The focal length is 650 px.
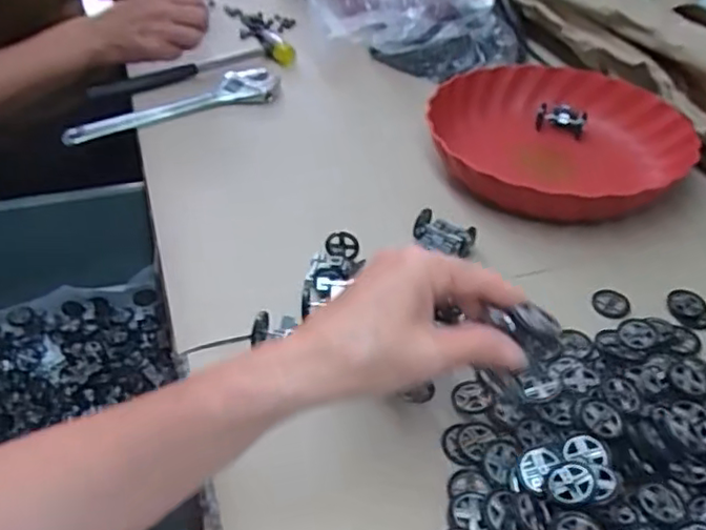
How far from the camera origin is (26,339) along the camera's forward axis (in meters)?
0.732

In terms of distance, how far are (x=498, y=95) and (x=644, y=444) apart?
1.424 feet

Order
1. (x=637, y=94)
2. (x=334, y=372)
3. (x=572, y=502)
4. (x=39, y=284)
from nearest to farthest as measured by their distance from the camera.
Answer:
1. (x=334, y=372)
2. (x=572, y=502)
3. (x=637, y=94)
4. (x=39, y=284)

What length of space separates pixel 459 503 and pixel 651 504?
10.6 cm

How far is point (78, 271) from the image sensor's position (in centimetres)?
74.3

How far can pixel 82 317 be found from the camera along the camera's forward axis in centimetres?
75.3

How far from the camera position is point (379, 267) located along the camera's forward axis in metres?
0.320

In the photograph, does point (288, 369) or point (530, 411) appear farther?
point (530, 411)

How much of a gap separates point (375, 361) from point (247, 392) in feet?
0.200

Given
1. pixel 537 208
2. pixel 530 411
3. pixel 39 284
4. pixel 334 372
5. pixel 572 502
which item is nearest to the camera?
pixel 334 372

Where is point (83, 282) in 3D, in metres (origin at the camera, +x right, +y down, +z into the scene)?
(-0.312, 0.020, 0.751)

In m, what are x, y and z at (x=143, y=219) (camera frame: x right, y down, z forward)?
(-0.231, -0.050, 0.715)

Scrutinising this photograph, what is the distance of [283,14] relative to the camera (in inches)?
36.40

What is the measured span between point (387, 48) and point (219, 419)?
1.977 ft

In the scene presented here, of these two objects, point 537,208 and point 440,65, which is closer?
point 537,208

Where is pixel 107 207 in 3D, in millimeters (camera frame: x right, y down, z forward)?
(-267, -62, 704)

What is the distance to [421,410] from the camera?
1.357 feet

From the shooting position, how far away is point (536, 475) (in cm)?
36.8

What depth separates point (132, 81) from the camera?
74.9 cm

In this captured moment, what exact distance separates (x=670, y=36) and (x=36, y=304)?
742 millimetres

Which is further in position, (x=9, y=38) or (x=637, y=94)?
(x=9, y=38)

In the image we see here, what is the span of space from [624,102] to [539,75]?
93 mm

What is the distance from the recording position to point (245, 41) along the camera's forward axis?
839 millimetres
